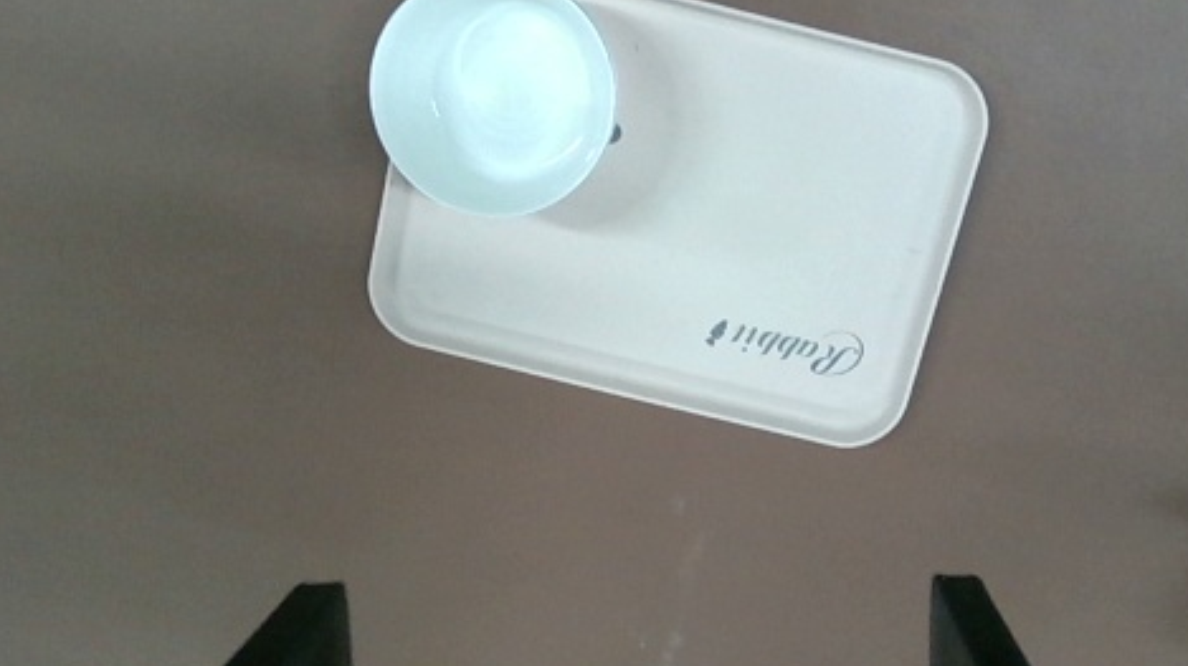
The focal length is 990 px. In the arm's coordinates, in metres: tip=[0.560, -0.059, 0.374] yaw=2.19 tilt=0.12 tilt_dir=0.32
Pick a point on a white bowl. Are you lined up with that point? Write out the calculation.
White bowl: pixel (492, 77)
Spot straight below the gripper: (712, 202)
Gap right in the picture ≈ -0.112 m
Gap up in the picture ≈ 0.070 m
Picture right, in the arm's axes = (cos(yaw), sin(yaw)) = (cos(2.19), sin(2.19)) = (-0.580, 0.814)
Picture up, in the arm's axes = (-sin(yaw), cos(yaw)) = (-0.814, -0.580)
Move = gap right * picture right + gap up * picture up = -0.112 * (-0.580, 0.814) + 0.070 * (-0.814, -0.580) = (0.008, -0.132) m
New position = tip + move = (0.560, -0.059) + (0.008, -0.132) = (0.568, -0.191) m
Distance to move = sqrt(0.008^2 + (-0.132)^2) = 0.132 m
Lined up (within 0.02 m)? 0.132 >= 0.02, so no
